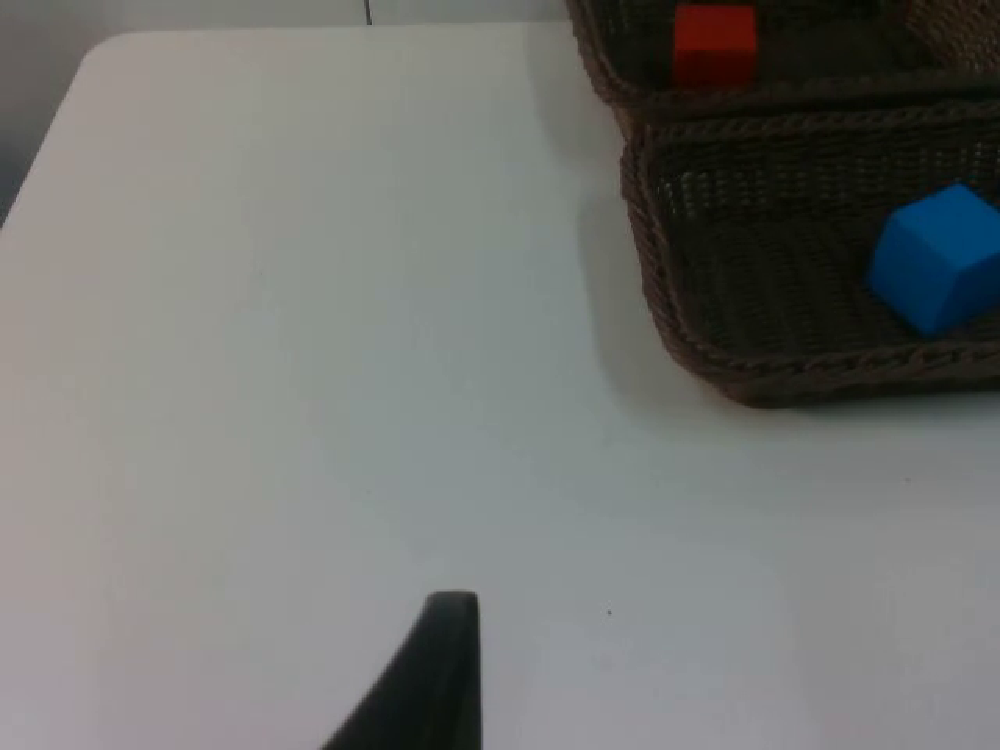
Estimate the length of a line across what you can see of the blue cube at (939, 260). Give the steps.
Actual span ~ 6.8 cm
Edges: (914, 204), (966, 319)
Span in pixels = sqrt((966 - 914)**2 + (319 - 204)**2) = 126 px
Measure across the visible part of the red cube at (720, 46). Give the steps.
Actual span ~ 4.9 cm
Edges: (675, 46), (757, 46)
Span in pixels = 757 - 675 = 82 px
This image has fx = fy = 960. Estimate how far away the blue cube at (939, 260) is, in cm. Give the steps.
Depth = focal length * actual span / span in pixels = 960 * 6.8 / 126 = 51.8 cm
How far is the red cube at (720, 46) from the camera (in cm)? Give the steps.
Depth = focal length * actual span / span in pixels = 960 * 4.9 / 82 = 57.4 cm
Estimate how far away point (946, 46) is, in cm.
67.1
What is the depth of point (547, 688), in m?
0.408
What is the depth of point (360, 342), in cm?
53.7
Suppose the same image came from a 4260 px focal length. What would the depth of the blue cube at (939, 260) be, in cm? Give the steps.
Depth = focal length * actual span / span in pixels = 4260 * 6.8 / 126 = 229.9 cm
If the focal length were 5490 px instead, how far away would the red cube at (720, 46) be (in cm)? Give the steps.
Depth = focal length * actual span / span in pixels = 5490 * 4.9 / 82 = 328.1 cm
